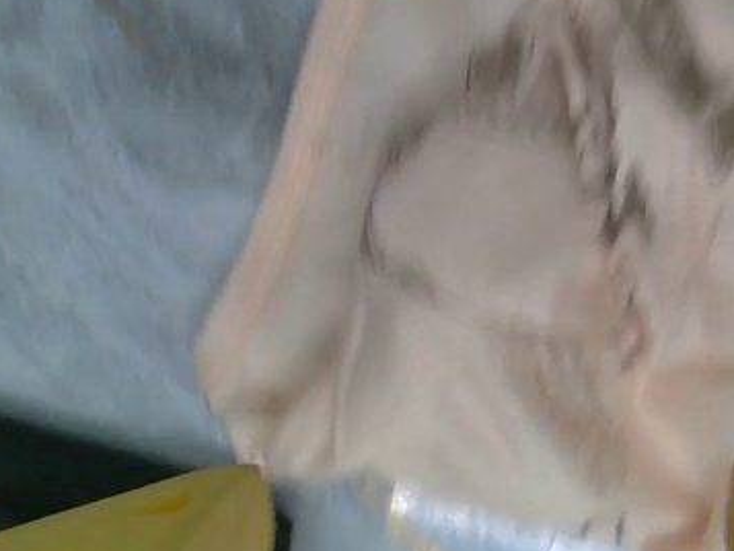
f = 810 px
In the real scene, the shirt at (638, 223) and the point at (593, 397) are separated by 0.054 m, point to point.
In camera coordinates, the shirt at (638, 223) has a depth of 0.224 m.
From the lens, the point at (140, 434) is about 0.270 m away.
